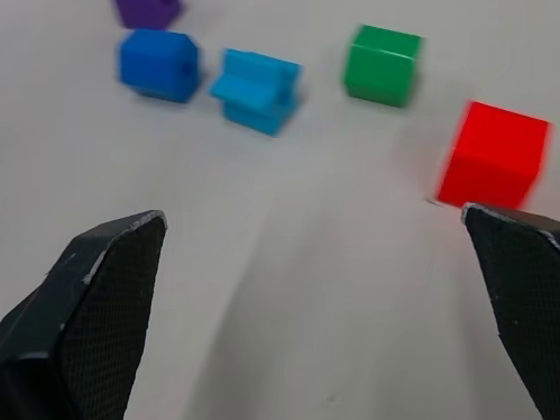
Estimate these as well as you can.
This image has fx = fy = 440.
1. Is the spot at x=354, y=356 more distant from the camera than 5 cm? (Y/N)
Y.
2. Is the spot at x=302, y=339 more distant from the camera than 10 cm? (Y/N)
Y.
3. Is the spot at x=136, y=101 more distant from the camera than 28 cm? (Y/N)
N.
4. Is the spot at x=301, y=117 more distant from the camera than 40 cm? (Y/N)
N.
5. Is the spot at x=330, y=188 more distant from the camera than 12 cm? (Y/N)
Y.
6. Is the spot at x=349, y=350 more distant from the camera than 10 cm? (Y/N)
Y.
